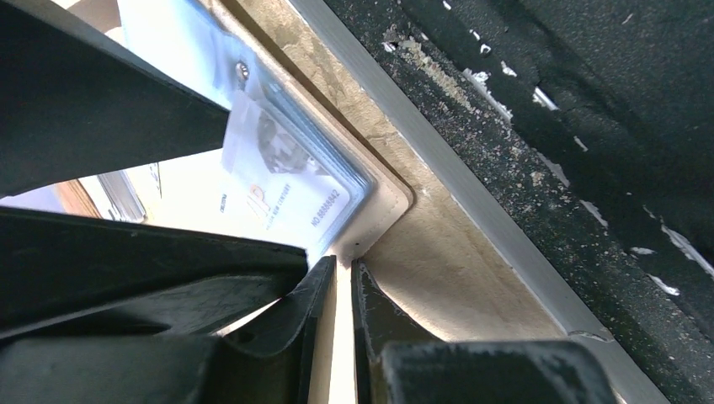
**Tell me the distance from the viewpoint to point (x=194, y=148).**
Around 5.5 inches

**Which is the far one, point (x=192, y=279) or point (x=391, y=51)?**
Point (x=391, y=51)

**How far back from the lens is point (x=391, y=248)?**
Around 5.3 inches

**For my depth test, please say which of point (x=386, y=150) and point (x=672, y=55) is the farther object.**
Point (x=386, y=150)

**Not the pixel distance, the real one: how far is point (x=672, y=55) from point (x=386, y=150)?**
Around 2.9 inches

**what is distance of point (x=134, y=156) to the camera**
Around 5.1 inches

